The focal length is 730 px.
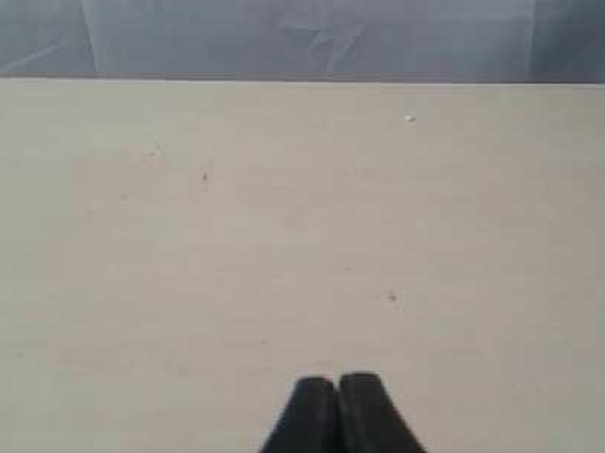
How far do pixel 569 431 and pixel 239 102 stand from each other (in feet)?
1.425

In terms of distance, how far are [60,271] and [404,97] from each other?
0.361 metres

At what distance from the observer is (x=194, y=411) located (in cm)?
36.0

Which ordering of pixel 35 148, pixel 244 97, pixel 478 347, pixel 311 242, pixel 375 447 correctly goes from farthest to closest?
1. pixel 244 97
2. pixel 35 148
3. pixel 311 242
4. pixel 478 347
5. pixel 375 447

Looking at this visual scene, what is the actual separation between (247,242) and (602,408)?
0.235m

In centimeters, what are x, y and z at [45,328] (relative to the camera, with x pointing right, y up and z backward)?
(-14.1, -5.6, -41.4)

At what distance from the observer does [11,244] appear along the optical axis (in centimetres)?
48.5

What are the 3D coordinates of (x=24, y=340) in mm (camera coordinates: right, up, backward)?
(-150, -61, -406)

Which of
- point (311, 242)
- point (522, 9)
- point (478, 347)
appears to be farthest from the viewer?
point (522, 9)

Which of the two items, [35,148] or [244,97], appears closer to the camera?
[35,148]

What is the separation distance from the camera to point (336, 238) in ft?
1.591

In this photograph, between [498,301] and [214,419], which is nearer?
[214,419]

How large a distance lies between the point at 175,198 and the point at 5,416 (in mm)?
212

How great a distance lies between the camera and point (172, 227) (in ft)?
1.638

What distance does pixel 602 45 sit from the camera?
790mm

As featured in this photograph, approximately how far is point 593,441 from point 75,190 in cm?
38.5

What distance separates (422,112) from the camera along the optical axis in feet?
2.142

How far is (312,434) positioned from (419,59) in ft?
2.523

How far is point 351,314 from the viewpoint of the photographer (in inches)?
16.49

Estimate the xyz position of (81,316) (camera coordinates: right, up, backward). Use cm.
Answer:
(-12.5, -5.1, -42.2)

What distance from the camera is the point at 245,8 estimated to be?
821 mm

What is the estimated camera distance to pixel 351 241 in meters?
0.481

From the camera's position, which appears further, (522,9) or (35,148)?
(522,9)
